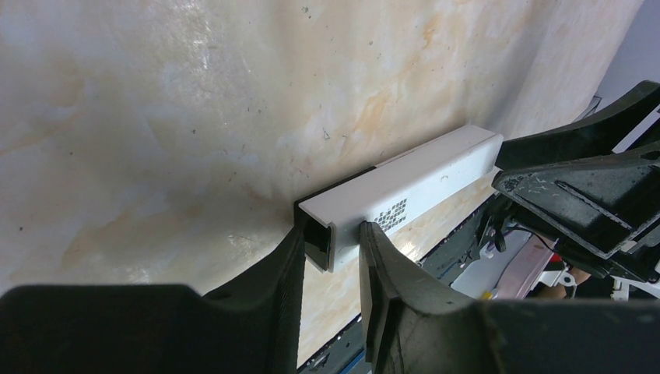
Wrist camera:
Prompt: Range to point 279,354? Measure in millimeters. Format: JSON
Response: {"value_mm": 68}

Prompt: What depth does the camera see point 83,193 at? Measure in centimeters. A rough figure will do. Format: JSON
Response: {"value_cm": 9}

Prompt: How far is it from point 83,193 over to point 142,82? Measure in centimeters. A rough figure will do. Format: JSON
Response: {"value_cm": 3}

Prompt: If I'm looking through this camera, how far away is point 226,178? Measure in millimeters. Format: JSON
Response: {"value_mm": 115}

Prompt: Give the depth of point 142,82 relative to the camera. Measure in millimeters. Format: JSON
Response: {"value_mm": 83}

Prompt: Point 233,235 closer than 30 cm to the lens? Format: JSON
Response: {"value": true}

